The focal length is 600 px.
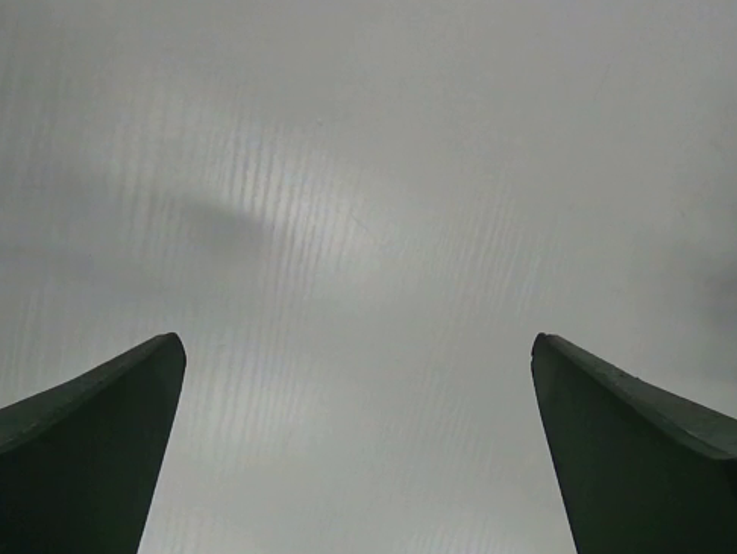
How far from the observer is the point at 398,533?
0.288 metres

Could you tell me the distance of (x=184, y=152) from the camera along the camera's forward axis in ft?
0.681

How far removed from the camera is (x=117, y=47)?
0.628 ft

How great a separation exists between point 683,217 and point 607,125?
0.081 m

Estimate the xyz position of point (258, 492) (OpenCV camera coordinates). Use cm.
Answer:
(-4.6, 9.1, 24.9)

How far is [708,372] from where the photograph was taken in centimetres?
37.2

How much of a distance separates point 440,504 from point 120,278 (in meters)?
0.189

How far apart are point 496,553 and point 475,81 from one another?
0.245 m

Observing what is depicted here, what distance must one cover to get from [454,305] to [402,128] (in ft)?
0.274

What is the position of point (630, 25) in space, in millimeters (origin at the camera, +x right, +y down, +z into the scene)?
(125, -120, 284)

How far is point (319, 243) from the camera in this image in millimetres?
237

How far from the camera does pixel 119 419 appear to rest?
11.1 cm

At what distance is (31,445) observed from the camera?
0.082 metres

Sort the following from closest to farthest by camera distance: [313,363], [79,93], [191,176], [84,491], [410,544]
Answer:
[84,491] → [79,93] → [191,176] → [313,363] → [410,544]

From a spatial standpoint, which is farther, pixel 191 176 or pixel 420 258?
pixel 420 258

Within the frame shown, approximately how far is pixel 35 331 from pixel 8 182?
5.0 cm

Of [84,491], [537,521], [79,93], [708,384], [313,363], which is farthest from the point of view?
[708,384]

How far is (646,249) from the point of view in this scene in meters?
0.322

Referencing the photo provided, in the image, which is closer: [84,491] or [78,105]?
[84,491]

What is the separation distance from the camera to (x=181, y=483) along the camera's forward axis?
0.233 meters

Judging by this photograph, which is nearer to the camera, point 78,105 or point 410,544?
point 78,105

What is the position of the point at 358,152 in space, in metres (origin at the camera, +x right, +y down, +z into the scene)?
(-0.004, -0.049, 0.237)
